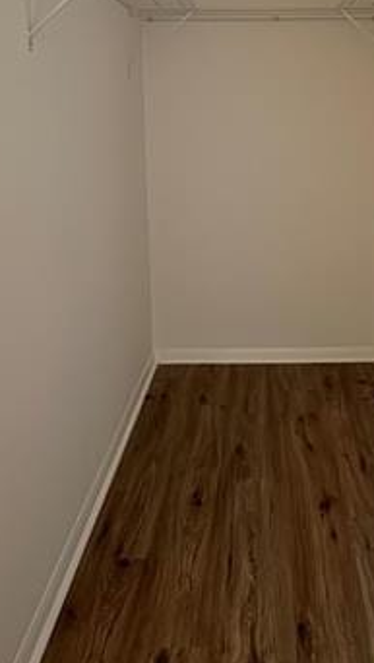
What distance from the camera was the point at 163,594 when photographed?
7.74ft

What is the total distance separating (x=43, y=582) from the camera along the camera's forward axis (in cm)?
221

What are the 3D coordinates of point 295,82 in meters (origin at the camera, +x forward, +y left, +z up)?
(3.67, -0.56, 1.28)

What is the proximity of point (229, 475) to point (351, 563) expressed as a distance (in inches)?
26.6

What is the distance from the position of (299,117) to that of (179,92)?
643 mm

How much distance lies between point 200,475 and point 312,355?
1.31m

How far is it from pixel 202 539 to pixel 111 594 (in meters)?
0.35

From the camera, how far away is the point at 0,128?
169 centimetres

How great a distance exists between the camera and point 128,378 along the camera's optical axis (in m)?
3.48

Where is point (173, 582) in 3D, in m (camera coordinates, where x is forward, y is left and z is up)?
(2.41, 0.03, -0.71)

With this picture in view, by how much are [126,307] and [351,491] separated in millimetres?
1242

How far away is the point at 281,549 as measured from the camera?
8.25ft

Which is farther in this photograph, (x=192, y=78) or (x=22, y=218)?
(x=192, y=78)

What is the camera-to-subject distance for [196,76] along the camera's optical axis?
146 inches

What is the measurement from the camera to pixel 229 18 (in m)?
3.58

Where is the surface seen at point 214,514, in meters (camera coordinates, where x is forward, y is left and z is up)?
(2.74, -0.10, -0.60)

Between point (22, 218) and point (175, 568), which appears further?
point (175, 568)

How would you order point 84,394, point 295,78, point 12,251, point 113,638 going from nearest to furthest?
1. point 12,251
2. point 113,638
3. point 84,394
4. point 295,78

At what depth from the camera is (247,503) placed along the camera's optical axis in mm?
2795

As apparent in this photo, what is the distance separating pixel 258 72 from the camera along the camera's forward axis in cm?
368

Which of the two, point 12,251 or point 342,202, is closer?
point 12,251

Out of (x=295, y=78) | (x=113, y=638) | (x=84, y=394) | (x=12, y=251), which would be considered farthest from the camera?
(x=295, y=78)

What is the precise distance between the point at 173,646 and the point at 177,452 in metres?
1.10
